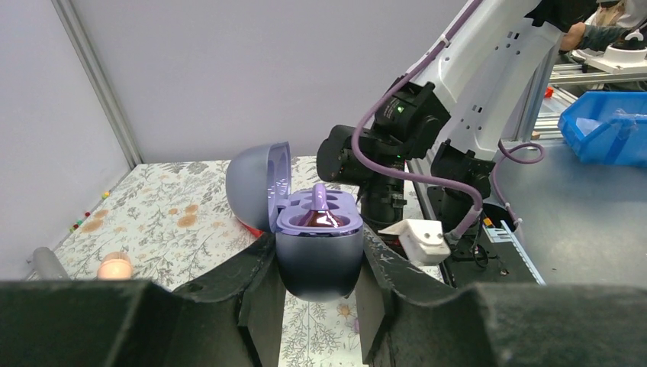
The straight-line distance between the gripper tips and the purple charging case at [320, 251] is 58 mm.
